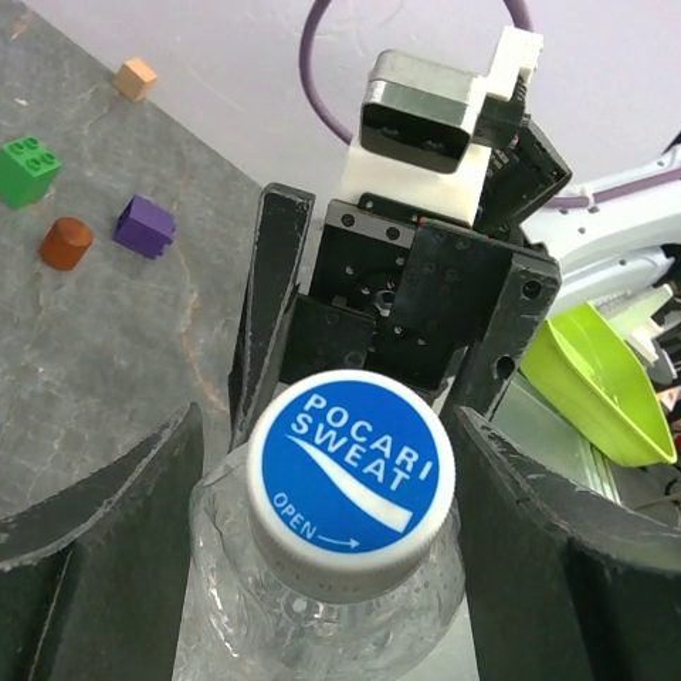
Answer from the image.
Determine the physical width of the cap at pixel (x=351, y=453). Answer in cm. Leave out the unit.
3.6
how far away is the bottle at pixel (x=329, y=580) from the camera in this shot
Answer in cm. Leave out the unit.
10.3
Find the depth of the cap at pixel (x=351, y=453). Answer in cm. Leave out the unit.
11.0
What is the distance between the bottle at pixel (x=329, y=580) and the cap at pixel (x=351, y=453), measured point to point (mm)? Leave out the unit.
22
